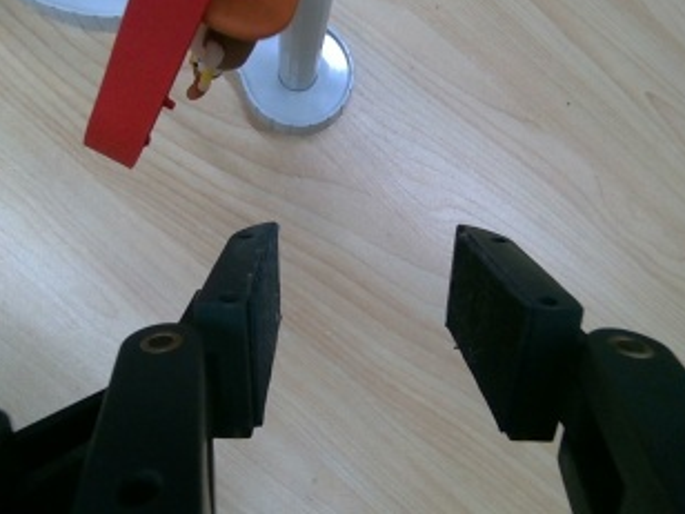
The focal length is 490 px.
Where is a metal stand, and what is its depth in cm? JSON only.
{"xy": [296, 74], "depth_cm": 23.2}
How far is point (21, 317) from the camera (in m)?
0.239
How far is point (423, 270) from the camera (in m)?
0.266
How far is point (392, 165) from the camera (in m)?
0.266
